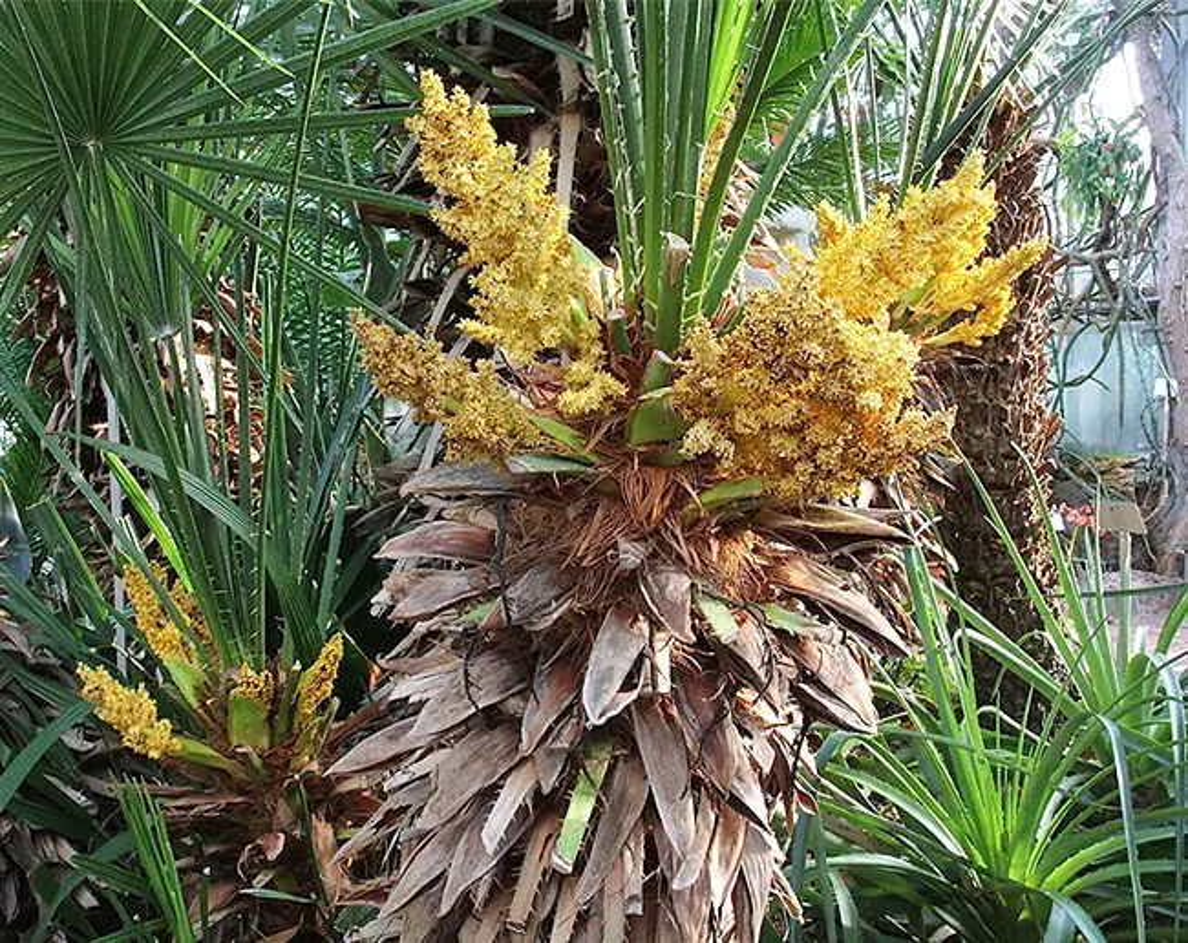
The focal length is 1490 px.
range to the yellow palm flower at x=509, y=243: 878 mm
the yellow palm flower at x=509, y=243 maximum length: 220 mm
